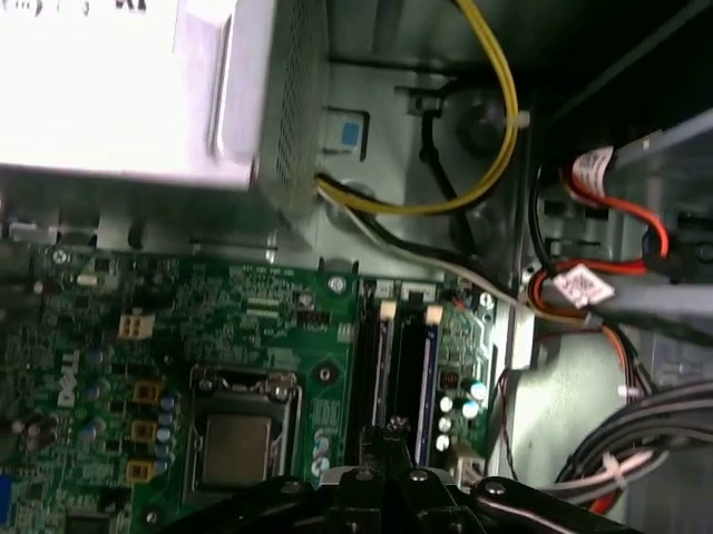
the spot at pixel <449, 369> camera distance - 0.211 m
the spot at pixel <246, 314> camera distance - 0.212 m
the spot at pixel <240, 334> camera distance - 0.212 m
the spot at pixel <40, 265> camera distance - 0.209 m
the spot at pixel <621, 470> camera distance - 0.161 m
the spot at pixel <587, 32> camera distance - 0.178 m
